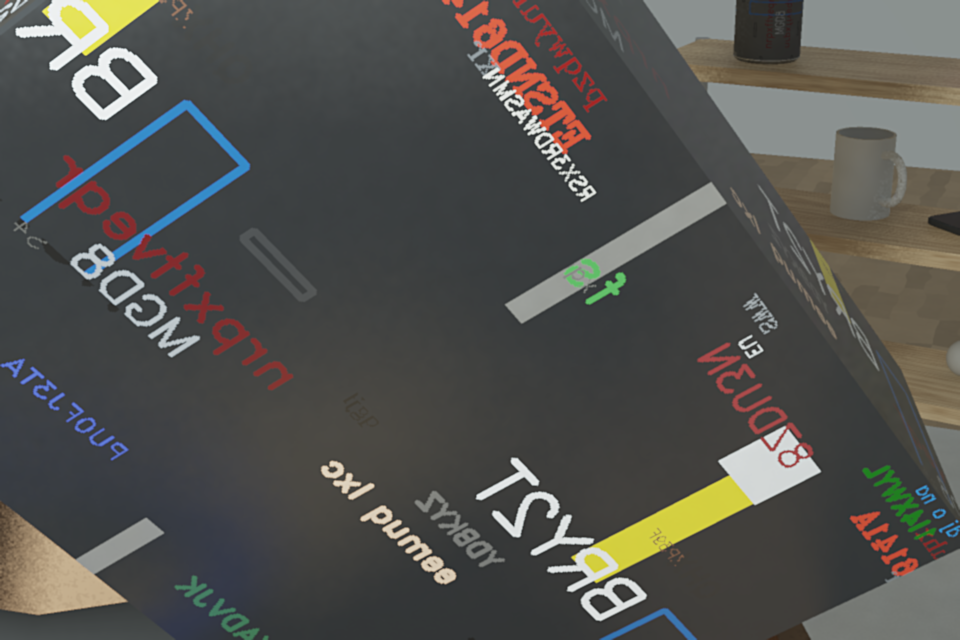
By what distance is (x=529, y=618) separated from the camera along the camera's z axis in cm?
31.0

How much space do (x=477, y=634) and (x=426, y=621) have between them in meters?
0.01

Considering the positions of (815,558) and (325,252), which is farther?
(815,558)

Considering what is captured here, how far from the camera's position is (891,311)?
3.46 metres

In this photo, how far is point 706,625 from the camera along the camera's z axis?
1.027 ft

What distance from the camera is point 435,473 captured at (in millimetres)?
286

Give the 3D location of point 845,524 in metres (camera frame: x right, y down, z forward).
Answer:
(0.074, 0.041, 0.296)

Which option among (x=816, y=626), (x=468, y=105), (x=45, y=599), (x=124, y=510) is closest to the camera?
(x=468, y=105)

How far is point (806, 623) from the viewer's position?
22.33 inches

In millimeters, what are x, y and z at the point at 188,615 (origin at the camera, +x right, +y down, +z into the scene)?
(-61, 62, 307)

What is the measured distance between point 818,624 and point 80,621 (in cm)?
30.5

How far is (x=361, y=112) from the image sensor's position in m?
0.24

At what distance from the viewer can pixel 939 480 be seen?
304 mm

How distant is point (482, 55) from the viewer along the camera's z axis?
0.766 feet

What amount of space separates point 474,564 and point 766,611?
0.06 meters

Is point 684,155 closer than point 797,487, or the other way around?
point 684,155

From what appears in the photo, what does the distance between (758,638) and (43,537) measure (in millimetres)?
264

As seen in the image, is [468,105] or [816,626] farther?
[816,626]

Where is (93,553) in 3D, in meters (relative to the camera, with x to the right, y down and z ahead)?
(-0.078, 0.047, 0.296)

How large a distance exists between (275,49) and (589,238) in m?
0.06

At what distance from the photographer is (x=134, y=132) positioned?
0.788 ft

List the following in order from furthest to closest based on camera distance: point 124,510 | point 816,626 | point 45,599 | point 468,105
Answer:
1. point 816,626
2. point 45,599
3. point 124,510
4. point 468,105

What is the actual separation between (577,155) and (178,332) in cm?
7.9
